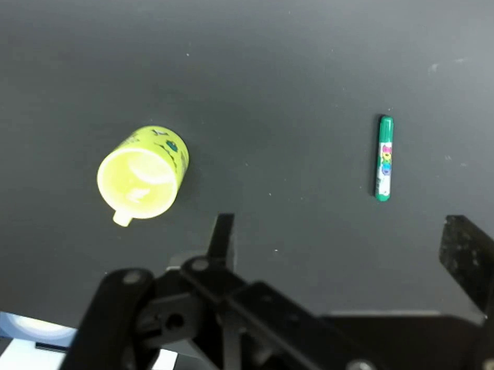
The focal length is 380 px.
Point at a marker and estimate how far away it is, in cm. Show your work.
Location: (384, 157)
Endpoints: (382, 201), (387, 116)
Size in pixels = sqrt((387 - 382)^2 + (201 - 116)^2) = 85 px
True size: about 11.8 cm
Depth = focal length * true size / size in pixels = 380 * 11.8 / 85 = 52.8 cm
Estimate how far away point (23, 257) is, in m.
0.573
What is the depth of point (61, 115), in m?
0.489
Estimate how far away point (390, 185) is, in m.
0.548
